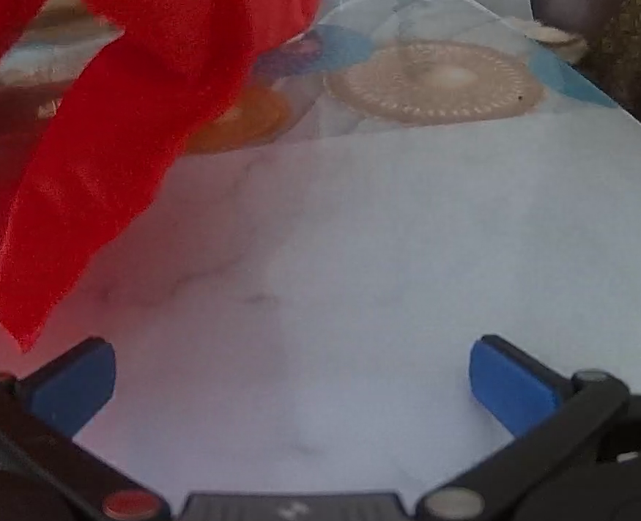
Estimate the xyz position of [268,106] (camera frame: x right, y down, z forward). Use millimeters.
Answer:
(-30, -90, 312)

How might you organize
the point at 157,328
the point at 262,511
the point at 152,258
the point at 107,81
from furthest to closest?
the point at 152,258
the point at 157,328
the point at 107,81
the point at 262,511

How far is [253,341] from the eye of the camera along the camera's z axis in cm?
18.3

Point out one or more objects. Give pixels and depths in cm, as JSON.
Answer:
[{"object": "tabletop", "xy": [392, 238], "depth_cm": 21.8}]

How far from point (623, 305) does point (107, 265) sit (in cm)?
20.4

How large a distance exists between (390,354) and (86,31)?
465 mm

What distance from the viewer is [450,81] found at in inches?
12.89

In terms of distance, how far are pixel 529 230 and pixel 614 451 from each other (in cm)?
14.3

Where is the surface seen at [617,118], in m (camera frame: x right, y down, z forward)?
(0.181, -0.081, 0.287)

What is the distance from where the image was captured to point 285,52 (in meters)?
0.376

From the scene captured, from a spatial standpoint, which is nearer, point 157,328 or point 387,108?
point 157,328

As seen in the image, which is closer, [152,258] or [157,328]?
[157,328]

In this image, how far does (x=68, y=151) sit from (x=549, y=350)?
0.166 meters

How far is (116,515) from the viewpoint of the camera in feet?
0.193

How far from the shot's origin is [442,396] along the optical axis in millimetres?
163

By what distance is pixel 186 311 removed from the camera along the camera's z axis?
19.4 cm

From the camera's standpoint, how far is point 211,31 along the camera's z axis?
14.3cm

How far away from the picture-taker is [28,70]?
40.4 centimetres
